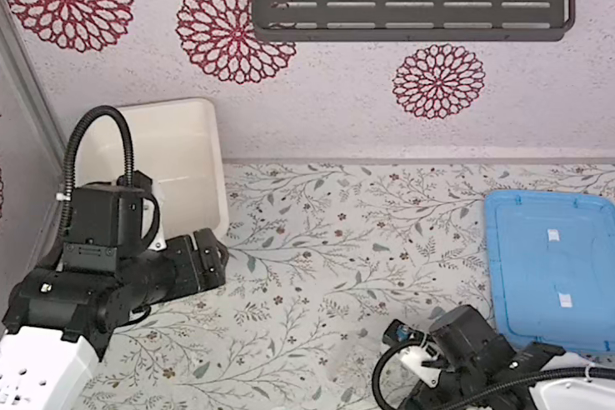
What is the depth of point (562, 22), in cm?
95.0
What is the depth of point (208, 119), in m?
1.084
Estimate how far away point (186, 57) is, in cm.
109.8
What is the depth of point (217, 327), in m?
1.004
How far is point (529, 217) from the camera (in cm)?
116.1
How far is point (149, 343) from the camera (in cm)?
98.7
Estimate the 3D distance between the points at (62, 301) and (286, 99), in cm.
73.9
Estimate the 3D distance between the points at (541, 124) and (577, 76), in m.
0.121
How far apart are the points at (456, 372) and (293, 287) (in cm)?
36.7
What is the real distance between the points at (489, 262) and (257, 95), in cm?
52.1
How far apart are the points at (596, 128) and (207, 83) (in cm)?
76.7
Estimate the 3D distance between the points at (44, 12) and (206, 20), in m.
0.263
